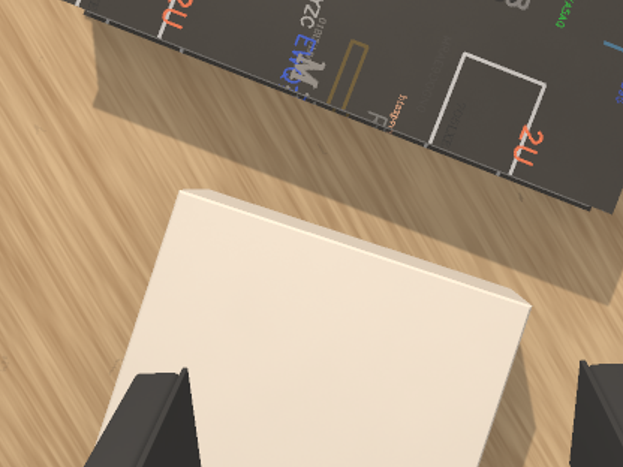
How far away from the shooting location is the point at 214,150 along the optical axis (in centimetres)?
25.6

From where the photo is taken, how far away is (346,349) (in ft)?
0.716

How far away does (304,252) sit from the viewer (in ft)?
0.713

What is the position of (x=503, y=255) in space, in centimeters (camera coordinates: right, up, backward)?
(7.4, -0.8, -24.7)

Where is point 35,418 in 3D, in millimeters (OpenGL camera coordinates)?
(-103, -69, -271)

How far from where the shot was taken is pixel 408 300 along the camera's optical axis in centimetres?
21.5

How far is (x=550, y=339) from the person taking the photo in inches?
9.76

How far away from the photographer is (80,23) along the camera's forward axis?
258 millimetres

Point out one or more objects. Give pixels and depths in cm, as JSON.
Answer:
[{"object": "box", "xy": [321, 380], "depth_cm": 22.0}]

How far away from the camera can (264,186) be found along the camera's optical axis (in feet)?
0.837

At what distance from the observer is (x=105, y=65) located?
0.258m
